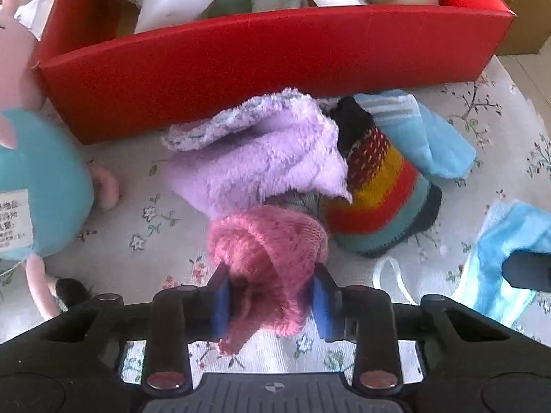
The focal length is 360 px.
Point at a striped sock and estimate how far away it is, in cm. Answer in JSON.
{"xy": [377, 193], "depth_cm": 16.4}
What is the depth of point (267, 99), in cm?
15.3
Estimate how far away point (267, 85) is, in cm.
19.6
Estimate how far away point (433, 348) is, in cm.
7.4
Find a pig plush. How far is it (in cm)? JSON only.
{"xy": [0, 134], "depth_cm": 12.2}
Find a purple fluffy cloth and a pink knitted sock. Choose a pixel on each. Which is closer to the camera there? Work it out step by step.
Purple fluffy cloth: pixel (266, 159), depth ≈ 15.7 cm
Pink knitted sock: pixel (269, 265), depth ≈ 13.0 cm
Depths: 13.0 < 15.7
Closer: pink knitted sock
